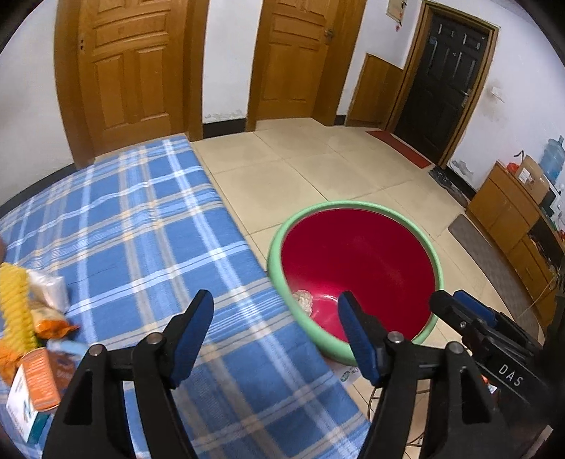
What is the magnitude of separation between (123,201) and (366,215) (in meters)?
0.356

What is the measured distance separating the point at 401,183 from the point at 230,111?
1.392 metres

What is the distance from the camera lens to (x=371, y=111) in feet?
7.120

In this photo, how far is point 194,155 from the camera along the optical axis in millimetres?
316

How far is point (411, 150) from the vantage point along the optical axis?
217.5cm

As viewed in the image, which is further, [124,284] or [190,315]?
[124,284]

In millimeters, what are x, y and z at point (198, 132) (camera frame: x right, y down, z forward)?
(-602, -701, 1414)

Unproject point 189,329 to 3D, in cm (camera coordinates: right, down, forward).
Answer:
(-3.9, 4.1, 8.0)

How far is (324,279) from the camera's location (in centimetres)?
45.6

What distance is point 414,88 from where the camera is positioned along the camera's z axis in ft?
6.305

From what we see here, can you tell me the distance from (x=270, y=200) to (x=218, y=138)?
0.764 meters

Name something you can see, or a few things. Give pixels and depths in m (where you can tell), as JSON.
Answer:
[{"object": "side cabinet", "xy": [512, 206]}, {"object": "blue plaid cloth", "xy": [136, 228], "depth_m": 0.210}, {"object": "yellowish crumpled paper wad", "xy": [303, 299]}, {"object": "orange-and-white carton", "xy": [31, 380]}, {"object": "tiled floor", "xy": [281, 170], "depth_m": 1.332}]

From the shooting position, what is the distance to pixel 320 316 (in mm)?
448

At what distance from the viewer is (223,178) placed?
1.195 meters

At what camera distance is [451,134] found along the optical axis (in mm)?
1744

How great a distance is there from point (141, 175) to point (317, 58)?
209.0 cm

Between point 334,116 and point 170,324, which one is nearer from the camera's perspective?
point 170,324
